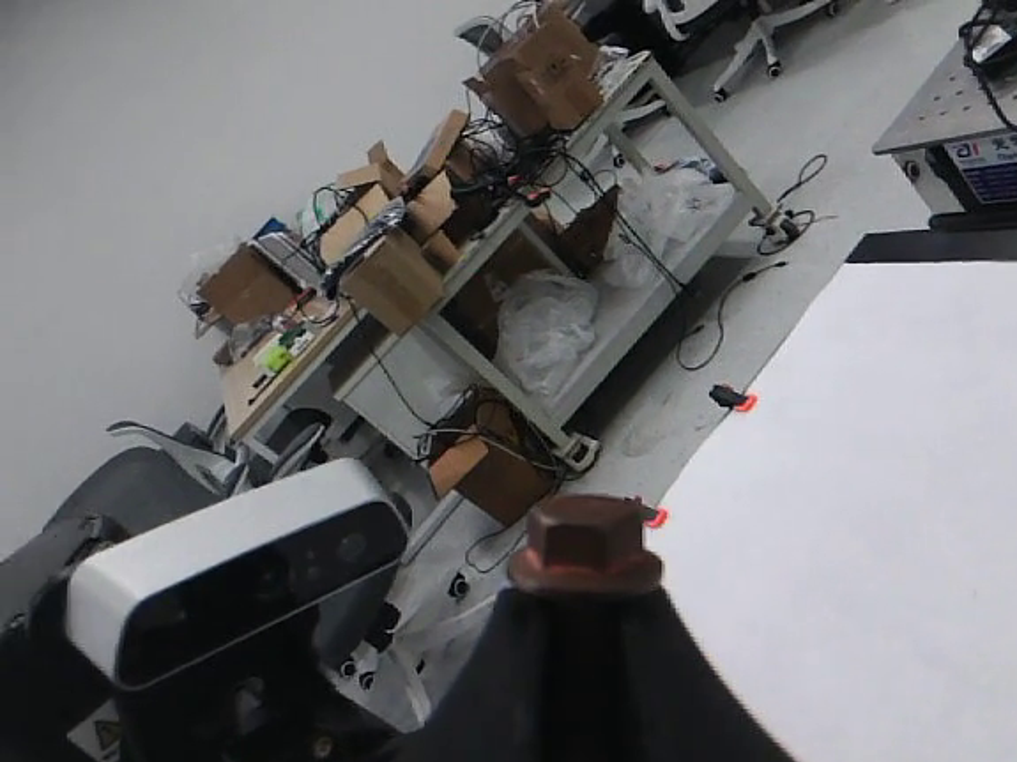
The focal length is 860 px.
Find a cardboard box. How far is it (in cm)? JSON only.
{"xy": [395, 281], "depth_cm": 237.3}
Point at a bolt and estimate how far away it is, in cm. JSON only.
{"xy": [588, 538], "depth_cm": 10.2}
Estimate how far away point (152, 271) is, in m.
4.213
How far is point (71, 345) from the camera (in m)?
4.099
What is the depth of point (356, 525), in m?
0.196
